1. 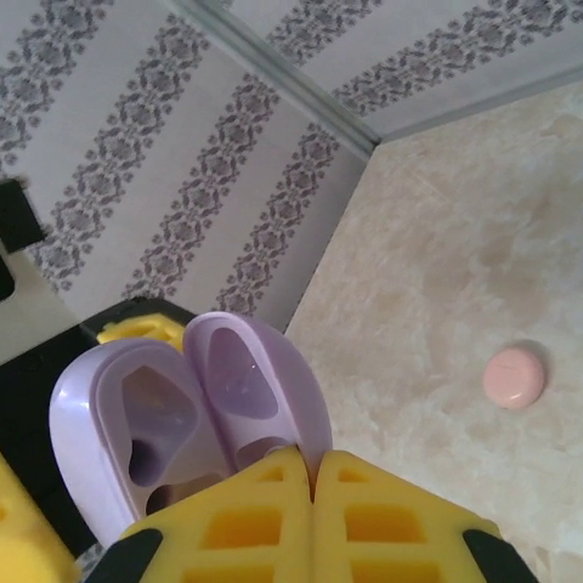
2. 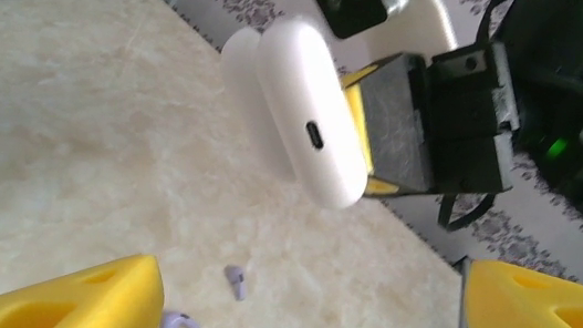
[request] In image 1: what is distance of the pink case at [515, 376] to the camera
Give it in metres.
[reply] 0.366 metres
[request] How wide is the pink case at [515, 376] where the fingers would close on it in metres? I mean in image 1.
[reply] 0.046 metres
